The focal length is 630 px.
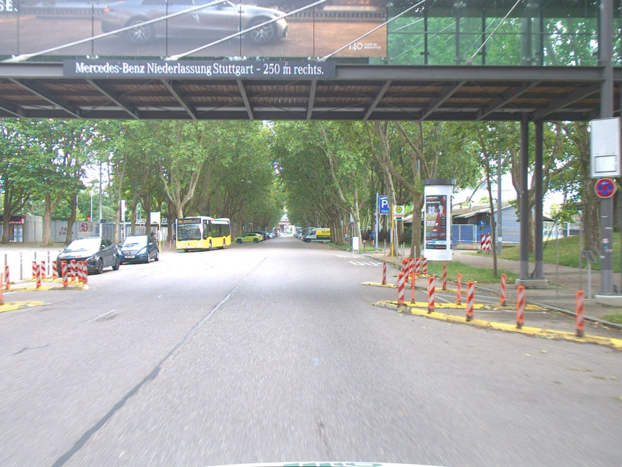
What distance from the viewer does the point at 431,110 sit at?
17.6m

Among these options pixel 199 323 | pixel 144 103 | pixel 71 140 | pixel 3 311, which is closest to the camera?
pixel 199 323

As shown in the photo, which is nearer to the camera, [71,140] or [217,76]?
[217,76]

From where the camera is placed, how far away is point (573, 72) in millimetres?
14184

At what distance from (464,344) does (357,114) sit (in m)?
11.1

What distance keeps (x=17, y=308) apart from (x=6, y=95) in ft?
19.9

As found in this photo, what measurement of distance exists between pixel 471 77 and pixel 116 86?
8.60 m

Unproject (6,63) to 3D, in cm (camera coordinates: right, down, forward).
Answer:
(-671, -357, 1369)

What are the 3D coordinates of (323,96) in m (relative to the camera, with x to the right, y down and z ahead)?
(0.33, -3.43, 16.52)

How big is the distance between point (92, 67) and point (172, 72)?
1.75 metres

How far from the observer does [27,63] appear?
45.3ft

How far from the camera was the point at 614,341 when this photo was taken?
9.55m

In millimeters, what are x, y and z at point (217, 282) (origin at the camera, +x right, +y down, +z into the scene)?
(-2944, 1457, 19627)

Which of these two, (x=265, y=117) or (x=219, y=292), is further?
(x=265, y=117)

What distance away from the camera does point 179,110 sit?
18.6 metres

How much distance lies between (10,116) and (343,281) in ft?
37.1

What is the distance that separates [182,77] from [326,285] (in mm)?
7750

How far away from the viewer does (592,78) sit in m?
14.1

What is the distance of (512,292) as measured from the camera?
57.1 ft

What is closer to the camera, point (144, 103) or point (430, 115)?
point (144, 103)

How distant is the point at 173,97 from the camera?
16342 millimetres

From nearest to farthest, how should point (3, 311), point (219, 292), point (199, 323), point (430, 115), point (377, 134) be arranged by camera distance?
point (199, 323) → point (3, 311) → point (219, 292) → point (430, 115) → point (377, 134)

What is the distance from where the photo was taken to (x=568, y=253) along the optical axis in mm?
34614
